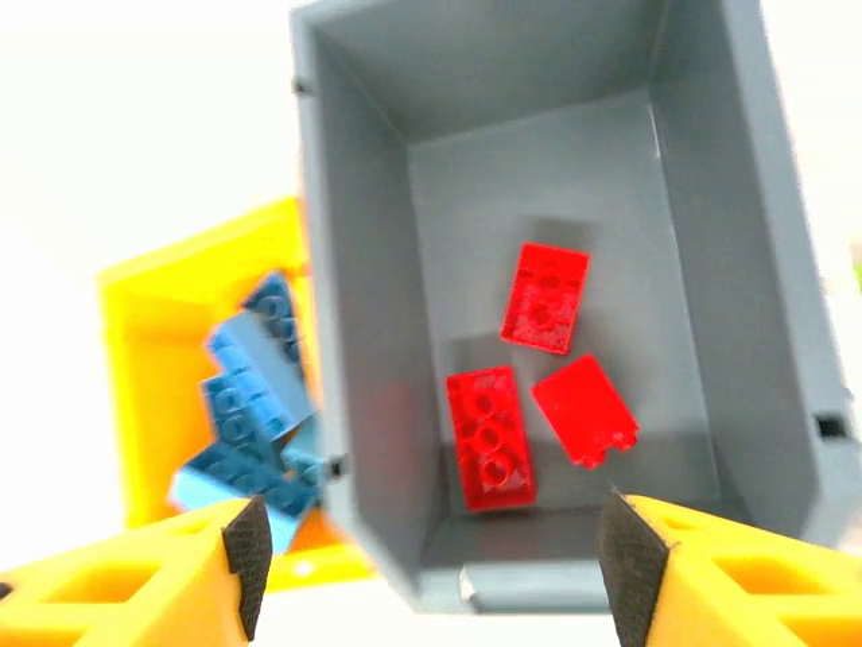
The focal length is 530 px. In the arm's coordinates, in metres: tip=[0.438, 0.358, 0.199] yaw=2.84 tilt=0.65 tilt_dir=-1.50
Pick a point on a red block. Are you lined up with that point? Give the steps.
Red block: at (494, 468)
Spot straight below the gripper: (523, 445)
Offset right in the image ≈ -0.014 m
Offset up in the image ≈ -0.011 m
Image right, in the arm's axes = (cos(yaw), sin(yaw)) = (cos(2.84), sin(2.84)) = (-0.955, 0.297)
Image up, in the arm's axes = (-sin(yaw), cos(yaw)) = (-0.297, -0.955)
Move = offset right × image right + offset up × image up = -0.014 × (-0.955, 0.297) + (-0.011) × (-0.297, -0.955) = (0.017, 0.006) m
Goal = tip + move = (0.438, 0.358) + (0.017, 0.006) = (0.455, 0.364) m
Length of the move = √(0.017² + 0.006²) = 0.018 m
Lined up (within 0.02 m)? 0.018 < 0.02, so yes
